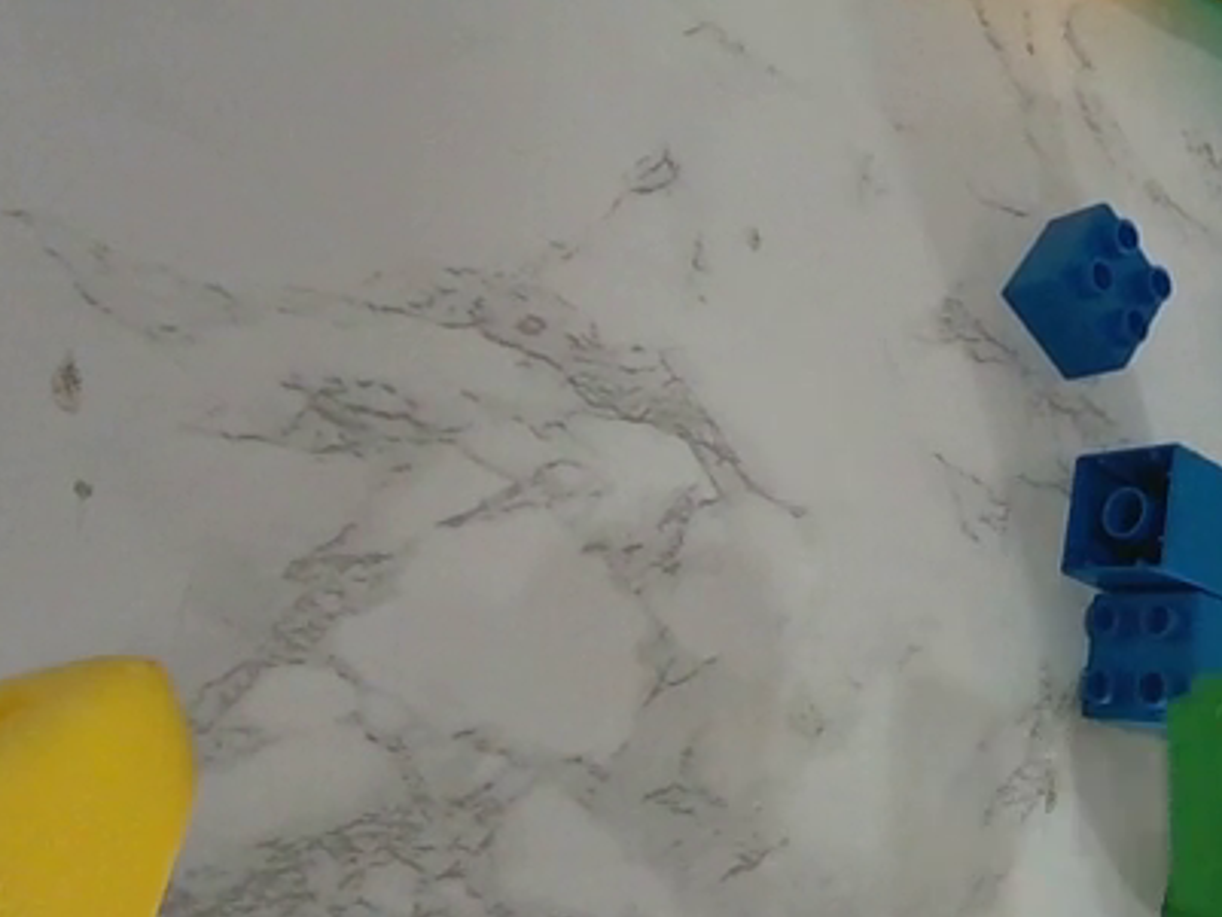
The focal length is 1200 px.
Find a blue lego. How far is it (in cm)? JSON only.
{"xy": [1086, 287], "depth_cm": 29.1}
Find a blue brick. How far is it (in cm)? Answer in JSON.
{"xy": [1159, 516], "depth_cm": 29.0}
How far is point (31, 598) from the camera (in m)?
0.175
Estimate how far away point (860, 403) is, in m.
0.272
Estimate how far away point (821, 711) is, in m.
0.252
